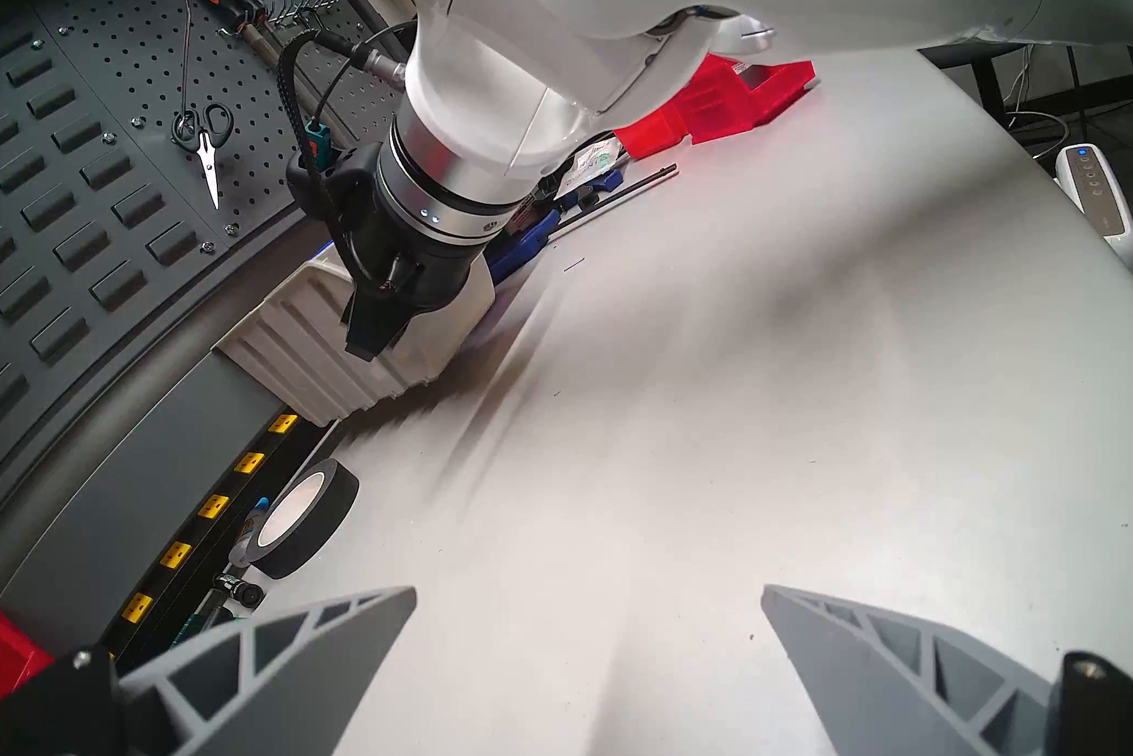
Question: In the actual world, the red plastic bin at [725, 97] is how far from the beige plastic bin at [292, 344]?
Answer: 505 mm

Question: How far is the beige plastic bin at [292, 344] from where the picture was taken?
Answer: 439 mm

